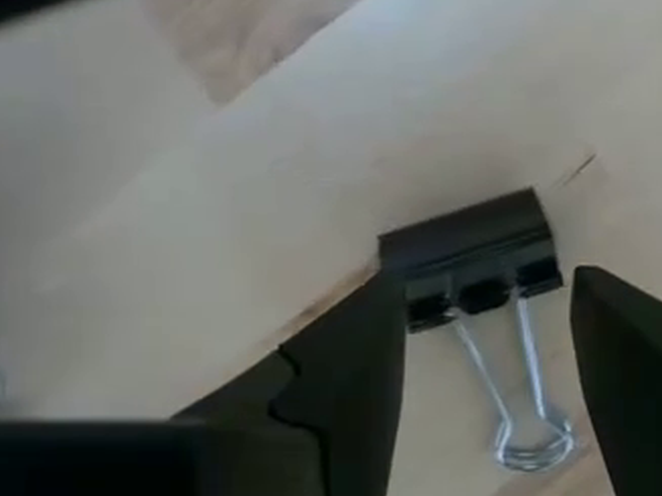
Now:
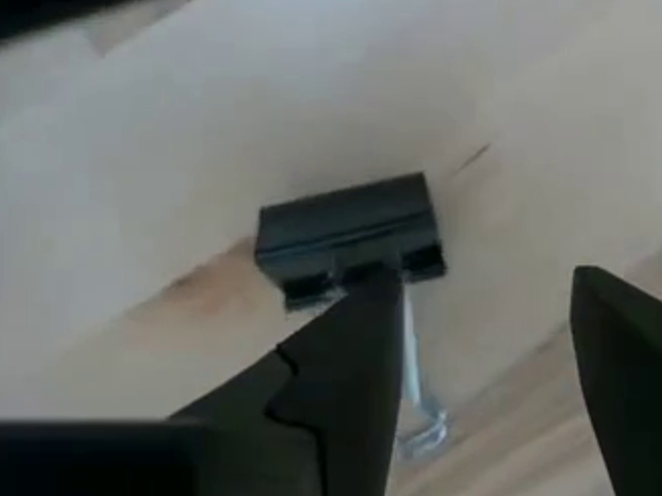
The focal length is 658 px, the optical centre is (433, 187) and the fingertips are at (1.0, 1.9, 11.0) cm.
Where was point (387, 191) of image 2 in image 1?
[495, 209]
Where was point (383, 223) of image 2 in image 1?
[495, 241]
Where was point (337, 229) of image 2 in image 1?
[451, 250]
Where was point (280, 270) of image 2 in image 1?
[400, 292]
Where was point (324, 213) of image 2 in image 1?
[438, 235]
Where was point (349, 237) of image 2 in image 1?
[463, 257]
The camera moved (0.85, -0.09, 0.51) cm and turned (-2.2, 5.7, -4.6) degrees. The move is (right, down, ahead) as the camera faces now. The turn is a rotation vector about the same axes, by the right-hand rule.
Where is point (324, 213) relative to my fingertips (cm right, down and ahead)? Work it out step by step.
In image 1: (438, 235)
Lens distortion: small
With the camera's turn undone = (438, 235) rotated by (2.2, -5.7, 4.6) degrees = (370, 207)
Shift in x = 370 - 324 = 46 px
Pixels from centre = 370 - 433 = -63 px
Depth = (focal length * move right - pixels from centre * move ahead) / shift = (658 * 0.85 - (-63) * 0.51) / 46 = (559.3 - (-32.13)) / 46 = 591.43 / 46 = 12.9 cm
Right of the camera = (x - centre x) * depth / focal length = (324 - 433) * 12.9 / 658 = -2.1 cm
Down from the camera = (y - centre y) * depth / focal length = (213 - 187) * 12.9 / 658 = 0.5 cm
From the fingertips = (right, down, depth) - fingertips = (-2.1, 0.5, 12.9) - (1.0, 1.9, 11.0) = (-3.1, -1.4, 1.9) cm
Between the fingers? no
